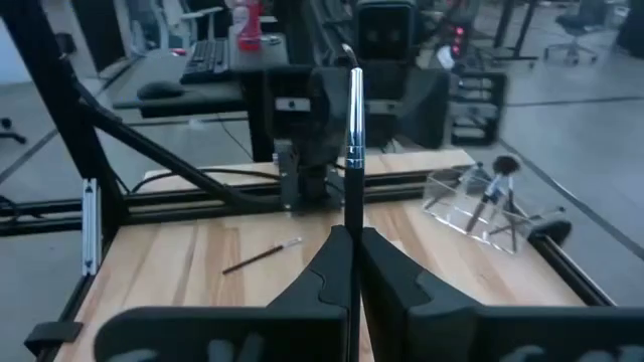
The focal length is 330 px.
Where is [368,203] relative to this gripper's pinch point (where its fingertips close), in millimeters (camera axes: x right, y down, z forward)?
(80, 24, 539)

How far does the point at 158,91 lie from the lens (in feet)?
2.970

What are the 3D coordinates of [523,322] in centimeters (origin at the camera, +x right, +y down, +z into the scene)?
(2.2, 1.5, 3.6)

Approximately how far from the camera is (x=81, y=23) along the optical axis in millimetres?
3078

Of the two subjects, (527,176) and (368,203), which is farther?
(527,176)

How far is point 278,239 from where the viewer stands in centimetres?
56.5

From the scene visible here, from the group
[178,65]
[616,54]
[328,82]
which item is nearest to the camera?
[328,82]

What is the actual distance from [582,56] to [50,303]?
20.450ft

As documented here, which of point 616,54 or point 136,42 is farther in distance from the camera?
point 616,54

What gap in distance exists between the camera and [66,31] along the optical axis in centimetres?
382.7

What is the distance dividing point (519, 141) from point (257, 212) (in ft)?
8.984

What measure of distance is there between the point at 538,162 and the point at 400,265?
9.316 feet

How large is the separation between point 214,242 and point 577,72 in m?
5.159

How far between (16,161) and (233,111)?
227.8 cm

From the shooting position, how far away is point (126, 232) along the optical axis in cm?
57.1

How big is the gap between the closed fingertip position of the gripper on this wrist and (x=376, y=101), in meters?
0.174

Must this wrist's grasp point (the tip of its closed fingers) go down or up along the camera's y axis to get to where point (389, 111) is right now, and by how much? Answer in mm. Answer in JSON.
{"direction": "up", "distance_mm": 75}

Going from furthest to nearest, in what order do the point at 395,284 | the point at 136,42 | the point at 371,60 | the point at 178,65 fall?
the point at 136,42, the point at 178,65, the point at 371,60, the point at 395,284

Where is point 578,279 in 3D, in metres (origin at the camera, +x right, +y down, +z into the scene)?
(0.386, 0.146, 0.488)

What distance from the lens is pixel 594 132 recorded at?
2824 mm

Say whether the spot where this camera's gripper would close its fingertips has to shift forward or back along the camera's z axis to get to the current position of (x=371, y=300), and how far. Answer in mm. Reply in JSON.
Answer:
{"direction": "back", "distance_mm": 26}

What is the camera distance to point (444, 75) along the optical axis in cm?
22.4

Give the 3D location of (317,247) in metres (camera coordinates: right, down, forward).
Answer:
(-0.009, 0.111, 0.552)

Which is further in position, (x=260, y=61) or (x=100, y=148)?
(x=260, y=61)

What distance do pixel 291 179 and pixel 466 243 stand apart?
341 mm

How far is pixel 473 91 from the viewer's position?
0.240m

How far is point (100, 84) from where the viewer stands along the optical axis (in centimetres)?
334.7
